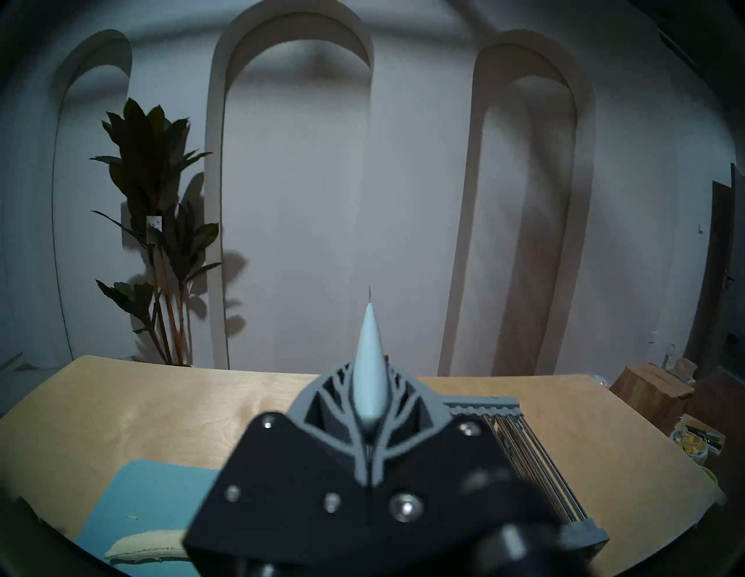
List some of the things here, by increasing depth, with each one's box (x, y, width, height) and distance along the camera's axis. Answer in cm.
blue cutting board: [76, 460, 143, 117]; 26.2 cm
green potted plant: [92, 99, 129, 267]; 105.5 cm

